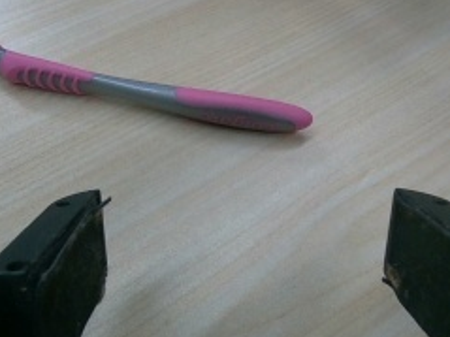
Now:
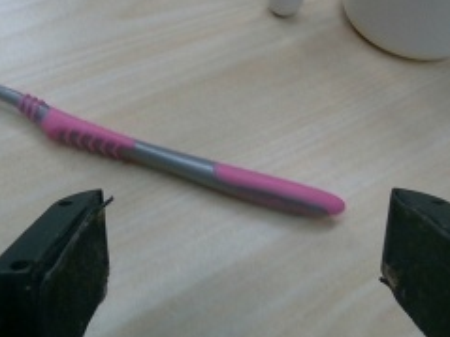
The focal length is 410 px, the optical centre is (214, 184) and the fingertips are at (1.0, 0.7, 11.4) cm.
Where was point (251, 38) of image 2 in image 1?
out of view
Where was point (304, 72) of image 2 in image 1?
[266, 3]
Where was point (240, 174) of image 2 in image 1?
[202, 95]
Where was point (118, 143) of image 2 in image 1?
[77, 77]
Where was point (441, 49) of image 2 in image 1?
out of view
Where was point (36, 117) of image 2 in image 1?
out of view
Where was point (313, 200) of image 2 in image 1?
[279, 114]
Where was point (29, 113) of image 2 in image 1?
out of view
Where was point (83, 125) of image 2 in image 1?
[40, 62]
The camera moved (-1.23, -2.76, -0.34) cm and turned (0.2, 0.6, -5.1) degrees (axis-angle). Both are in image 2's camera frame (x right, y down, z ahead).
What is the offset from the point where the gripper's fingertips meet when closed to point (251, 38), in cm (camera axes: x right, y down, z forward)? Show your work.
Match in image 1: out of view, so can't triangulate
Depth by eye: about 19.8 cm
Right of the camera = (x - centre x) * depth / focal length = (251 - 214) * 19.8 / 410 = 1.8 cm
Down from the camera = (y - centre y) * depth / focal length = (38 - 184) * 19.8 / 410 = -7.1 cm
From the fingertips = (right, down, depth) - fingertips = (1.8, -7.1, 19.8) - (1.0, 0.7, 11.4) = (0.8, -7.8, 8.4) cm
Between the fingers? no
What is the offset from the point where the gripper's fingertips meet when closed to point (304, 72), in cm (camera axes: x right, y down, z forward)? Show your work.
Match in image 1: (266, 3)
Lens distortion: small
Without the rotation = (266, 3) rotated by (-0.2, -0.6, 5.1) degrees = (277, 10)
Disparity in y = 10 - 72 = -62 px
Pixels from centre = 10 - 184 = -174 px
Depth = (focal length * move down - pixels from centre * move ahead) / disparity = (410 * (-2.76) - (-174) * (-0.34)) / (-62) = (-1131.6 - 59.16) / (-62) = -1190.76 / (-62) = 19.2 cm
Right of the camera = (x - centre x) * depth / focal length = (304 - 214) * 19.2 / 410 = 4.2 cm
Down from the camera = (y - centre y) * depth / focal length = (72 - 184) * 19.2 / 410 = -5.2 cm
From the fingertips = (right, down, depth) - fingertips = (4.2, -5.2, 19.2) - (1.0, 0.7, 11.4) = (3.2, -5.9, 7.8) cm
Between the fingers? no
